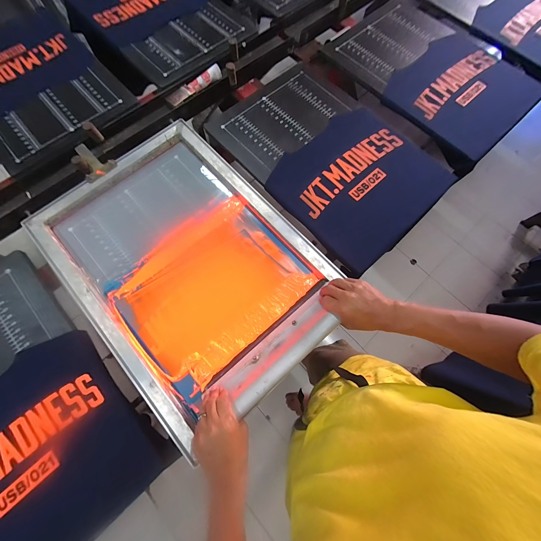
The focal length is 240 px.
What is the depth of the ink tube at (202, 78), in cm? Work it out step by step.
Endpoints: (187, 91), (220, 68)
Actual size ≈ 11.8 cm
Size in the image = √((220 − 187)² + (91 − 68)²) = 40 px
Depth = focal length × actual size / size in the image = 240 × 11.8 / 40 = 70.8 cm
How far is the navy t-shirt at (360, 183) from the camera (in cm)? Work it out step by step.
Endpoints: (313, 235), (408, 140)
Actual size ≈ 35.8 cm
Size in the image = √((408 − 313)² + (235 − 140)²) = 134 px
Depth = focal length × actual size / size in the image = 240 × 35.8 / 134 = 64.1 cm
